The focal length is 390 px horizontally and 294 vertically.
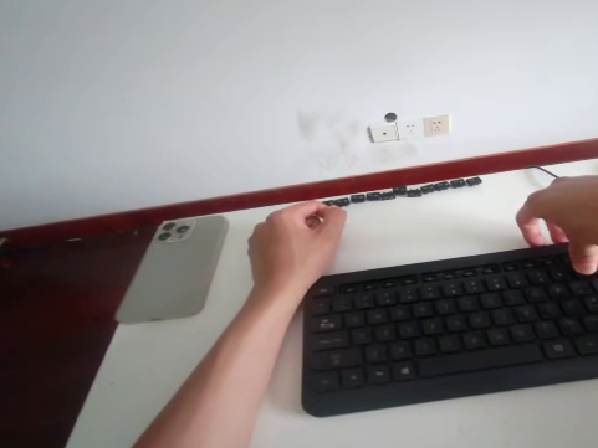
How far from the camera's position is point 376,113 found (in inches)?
48.39

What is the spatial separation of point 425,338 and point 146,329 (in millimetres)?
264

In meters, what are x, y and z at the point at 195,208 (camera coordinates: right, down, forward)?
(-0.390, -0.081, 1.756)

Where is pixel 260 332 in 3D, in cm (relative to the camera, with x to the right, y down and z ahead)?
(-2.6, 11.0, 31.6)

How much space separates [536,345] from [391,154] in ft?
3.707

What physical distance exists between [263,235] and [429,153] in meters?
1.070

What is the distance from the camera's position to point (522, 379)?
244 millimetres

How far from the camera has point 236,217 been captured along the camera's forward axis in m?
0.508

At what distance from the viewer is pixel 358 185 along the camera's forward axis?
5.412 ft

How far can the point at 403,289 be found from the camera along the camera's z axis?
0.323m

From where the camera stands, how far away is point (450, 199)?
0.414 meters

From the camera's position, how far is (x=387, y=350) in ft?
0.961

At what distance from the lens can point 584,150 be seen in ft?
4.032

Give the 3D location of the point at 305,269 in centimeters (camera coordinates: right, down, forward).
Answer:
(0.8, 5.2, 34.7)

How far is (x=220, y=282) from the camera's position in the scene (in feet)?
1.430
